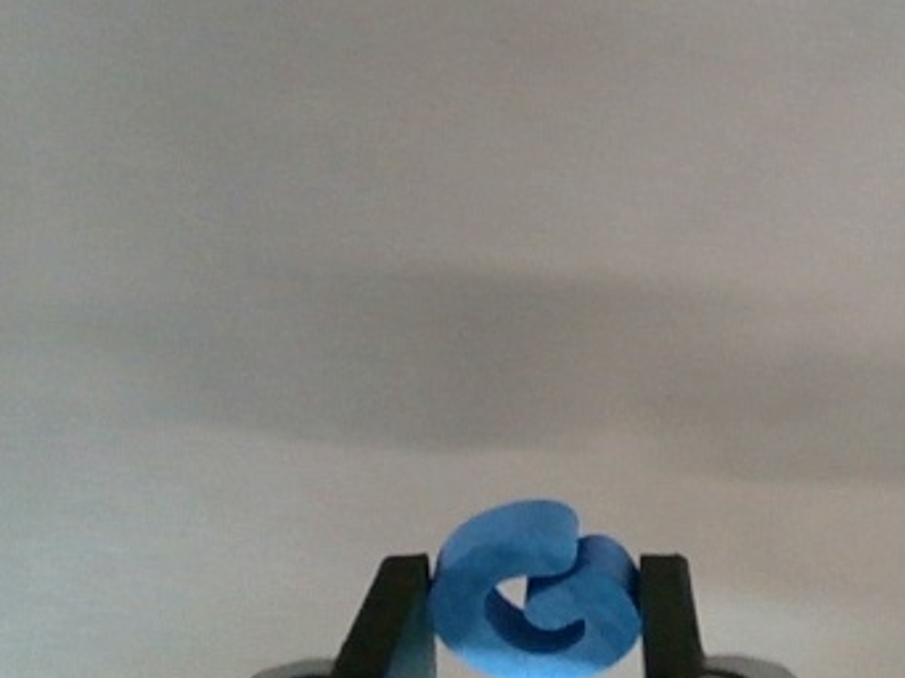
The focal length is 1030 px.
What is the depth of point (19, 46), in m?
0.183
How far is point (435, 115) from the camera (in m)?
0.186
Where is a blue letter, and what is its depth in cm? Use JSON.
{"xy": [535, 594], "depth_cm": 14.4}
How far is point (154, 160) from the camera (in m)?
0.192
